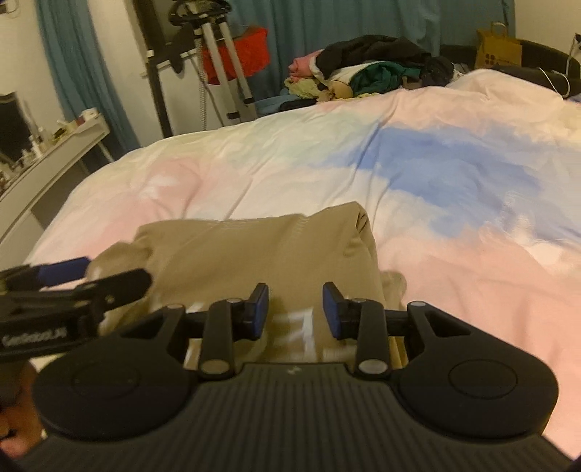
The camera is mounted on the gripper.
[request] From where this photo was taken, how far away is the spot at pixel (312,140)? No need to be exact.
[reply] 41 centimeters
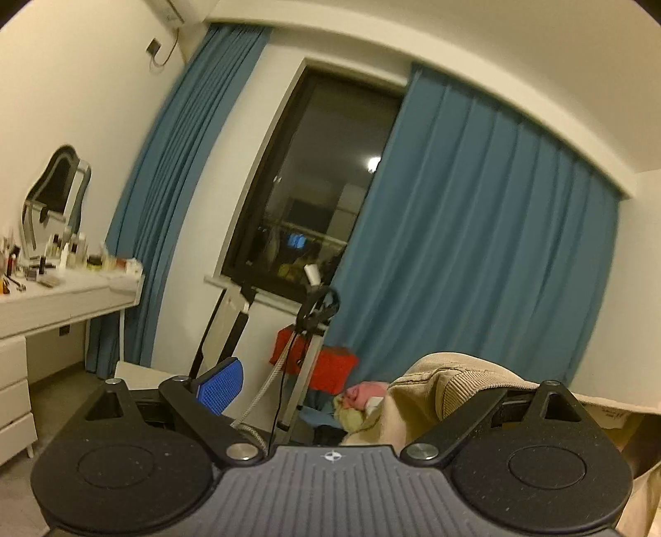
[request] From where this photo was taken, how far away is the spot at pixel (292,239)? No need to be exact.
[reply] 173 centimeters
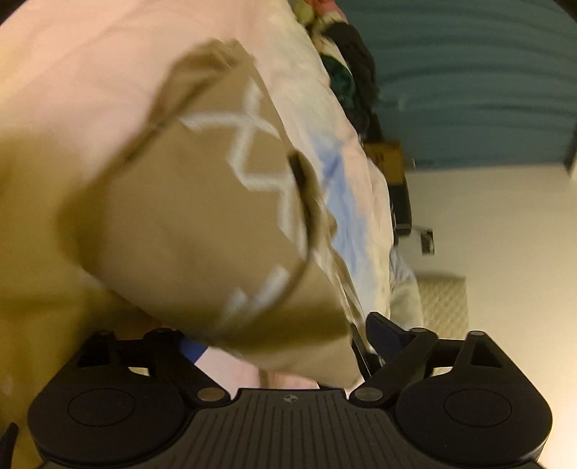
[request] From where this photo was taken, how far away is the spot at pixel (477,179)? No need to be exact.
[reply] 164 centimeters
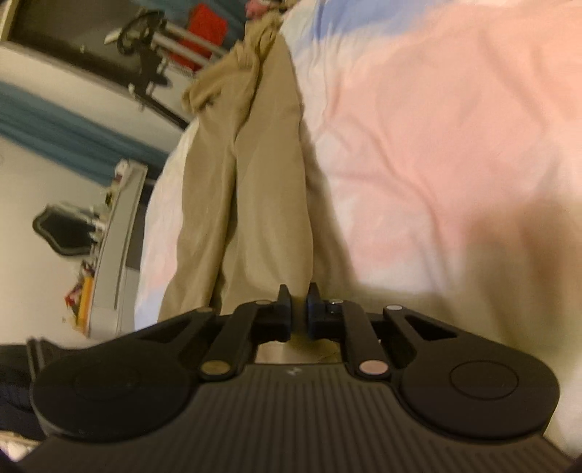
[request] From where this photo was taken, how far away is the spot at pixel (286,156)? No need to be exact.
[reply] 24 centimeters
